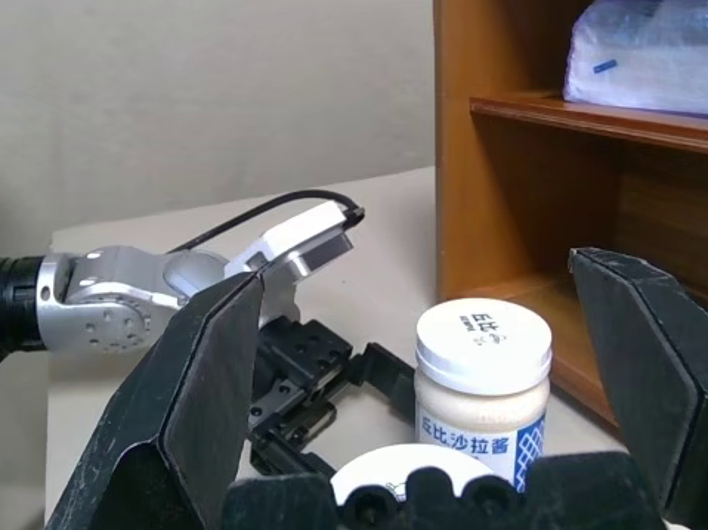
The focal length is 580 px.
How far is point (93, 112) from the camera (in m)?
0.901
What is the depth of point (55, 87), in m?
0.867
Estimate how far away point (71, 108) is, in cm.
88.6
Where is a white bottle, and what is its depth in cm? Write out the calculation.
Pixel: (485, 349)
Edges: (415, 392), (546, 396)
Apparent size = √((546 − 415)² + (396 − 392)²) = 131 px
Physical size ≈ 5.2 cm
Depth = focal length × physical size / apparent size = 580 × 5.2 / 131 = 23.0 cm
